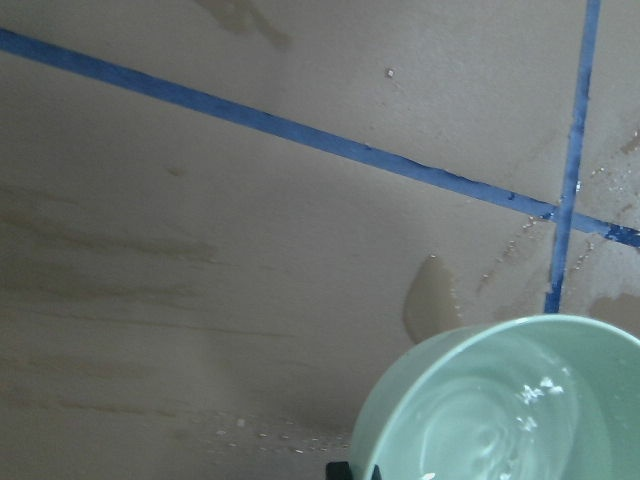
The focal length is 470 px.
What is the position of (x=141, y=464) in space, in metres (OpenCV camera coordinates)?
(-0.084, 0.105, 0.219)

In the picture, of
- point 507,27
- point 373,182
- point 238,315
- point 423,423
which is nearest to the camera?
point 423,423

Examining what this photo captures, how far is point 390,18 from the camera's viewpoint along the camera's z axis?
0.268m

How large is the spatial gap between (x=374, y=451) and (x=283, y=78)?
0.188 metres

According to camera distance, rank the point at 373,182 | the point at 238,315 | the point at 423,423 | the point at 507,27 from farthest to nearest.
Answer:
the point at 507,27 > the point at 373,182 > the point at 238,315 > the point at 423,423

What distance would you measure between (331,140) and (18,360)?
184mm

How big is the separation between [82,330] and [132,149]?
0.294ft

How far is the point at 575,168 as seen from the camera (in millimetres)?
291

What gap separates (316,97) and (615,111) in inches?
7.90

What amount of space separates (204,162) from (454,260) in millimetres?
148

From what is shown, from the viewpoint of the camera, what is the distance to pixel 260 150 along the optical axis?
9.58 inches

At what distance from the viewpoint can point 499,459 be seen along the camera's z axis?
0.668 ft

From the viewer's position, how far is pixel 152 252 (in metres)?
0.227

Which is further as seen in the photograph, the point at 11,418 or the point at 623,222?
the point at 623,222

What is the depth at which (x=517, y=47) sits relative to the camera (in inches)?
11.32

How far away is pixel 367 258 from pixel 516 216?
0.098 metres

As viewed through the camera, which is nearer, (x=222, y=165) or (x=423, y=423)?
(x=423, y=423)

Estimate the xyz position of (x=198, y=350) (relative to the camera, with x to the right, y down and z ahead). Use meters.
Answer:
(-0.060, 0.053, 0.229)

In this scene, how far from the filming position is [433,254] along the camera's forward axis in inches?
10.35

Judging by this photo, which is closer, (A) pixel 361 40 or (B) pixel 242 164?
(B) pixel 242 164

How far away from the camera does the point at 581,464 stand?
7.97 inches

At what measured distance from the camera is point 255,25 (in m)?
0.248

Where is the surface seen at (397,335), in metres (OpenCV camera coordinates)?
(0.042, 0.051, 0.254)
